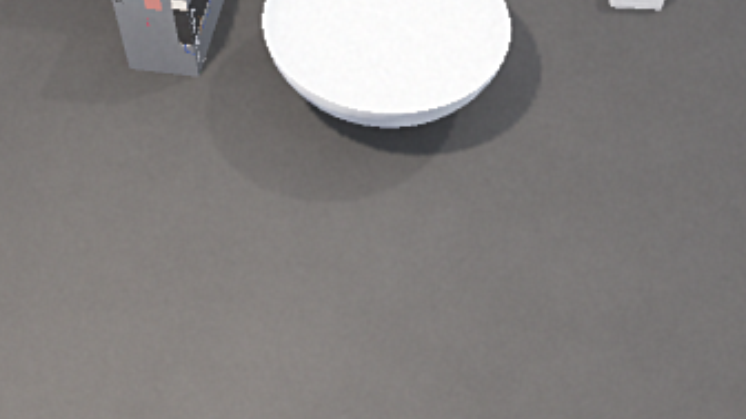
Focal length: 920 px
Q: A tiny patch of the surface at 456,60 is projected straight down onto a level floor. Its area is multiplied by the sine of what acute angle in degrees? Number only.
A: 50
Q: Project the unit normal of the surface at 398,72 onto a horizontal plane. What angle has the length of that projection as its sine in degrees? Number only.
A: 0
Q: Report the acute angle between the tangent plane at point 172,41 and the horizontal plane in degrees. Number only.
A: 90
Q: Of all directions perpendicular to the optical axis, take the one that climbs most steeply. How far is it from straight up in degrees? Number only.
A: 56
